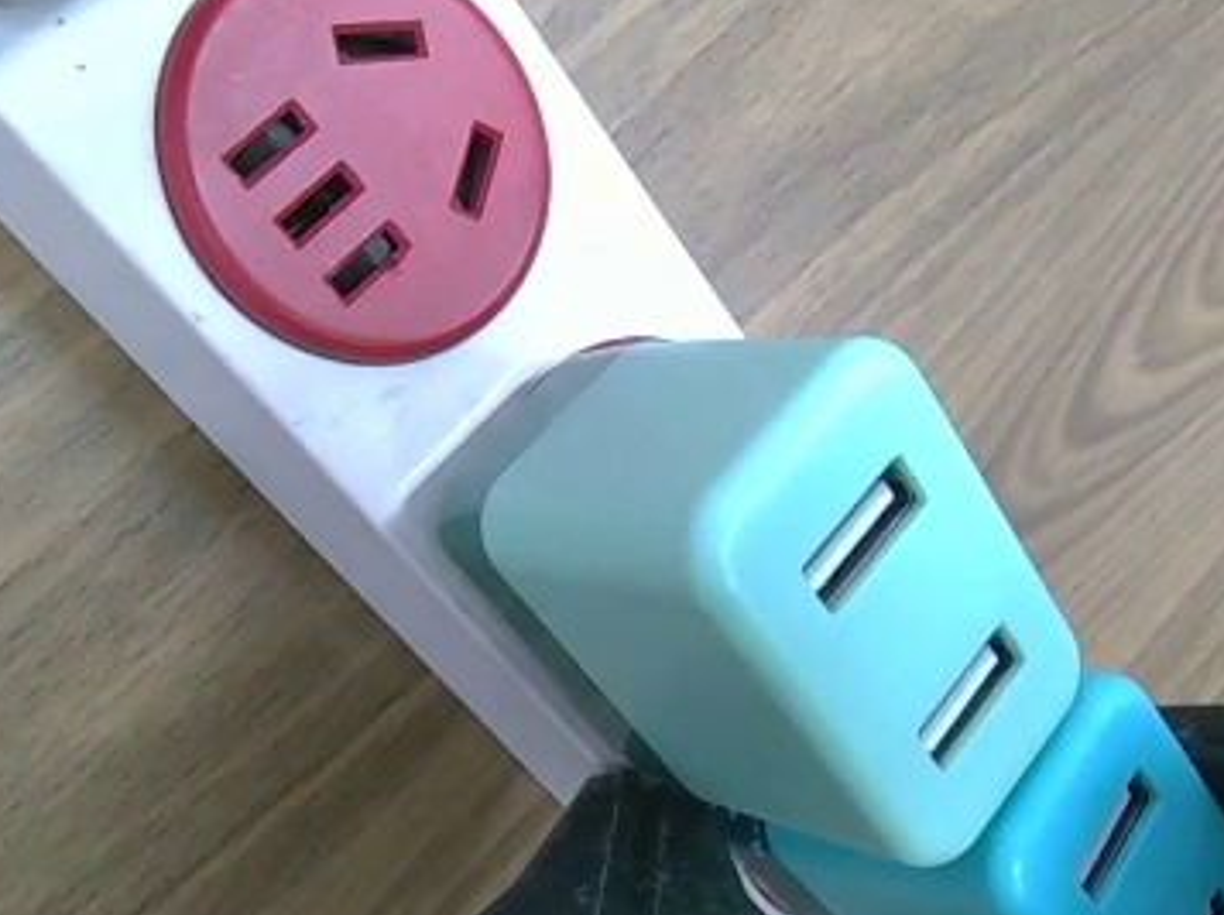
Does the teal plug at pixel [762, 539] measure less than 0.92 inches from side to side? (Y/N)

N

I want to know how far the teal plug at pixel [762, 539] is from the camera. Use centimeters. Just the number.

9.3

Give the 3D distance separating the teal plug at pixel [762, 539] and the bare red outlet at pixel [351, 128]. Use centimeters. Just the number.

5.3

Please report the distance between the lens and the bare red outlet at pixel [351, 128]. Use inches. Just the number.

4.4

